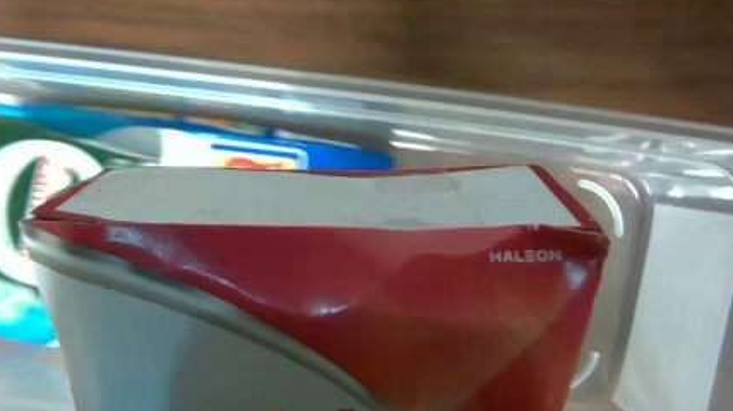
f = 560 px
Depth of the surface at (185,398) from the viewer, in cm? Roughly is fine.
Maybe 6 cm.
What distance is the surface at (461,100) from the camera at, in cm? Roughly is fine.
Approximately 26 cm.
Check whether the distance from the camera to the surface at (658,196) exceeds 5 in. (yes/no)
Yes
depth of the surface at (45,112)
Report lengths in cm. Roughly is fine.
I'd estimate 23 cm.
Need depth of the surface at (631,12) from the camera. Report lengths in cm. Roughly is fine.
26 cm or so.
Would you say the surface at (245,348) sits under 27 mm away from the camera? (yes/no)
No
